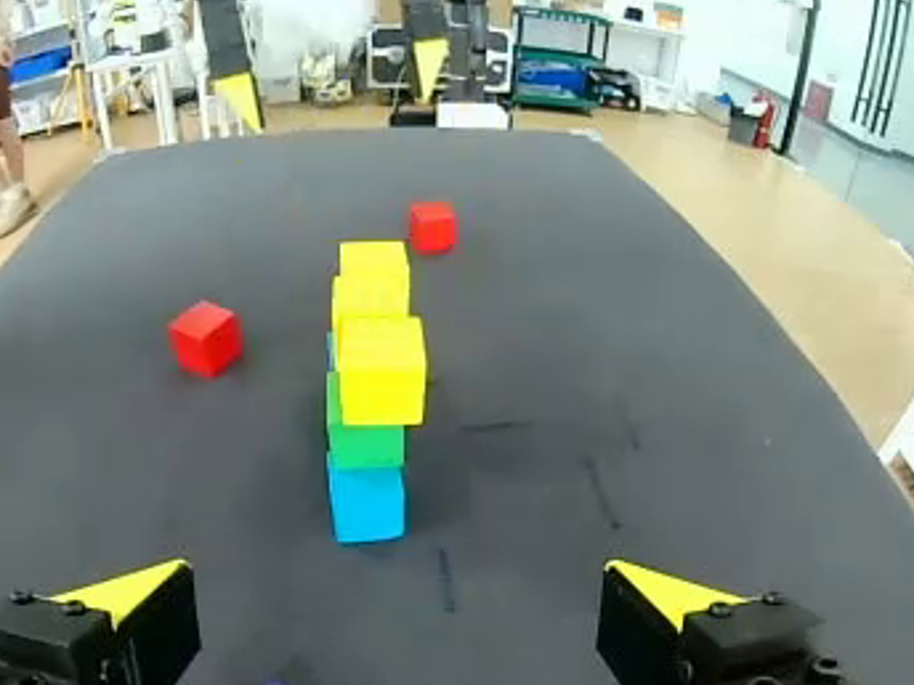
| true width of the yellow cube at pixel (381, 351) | 0.031 m |
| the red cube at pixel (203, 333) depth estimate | 0.305 m |
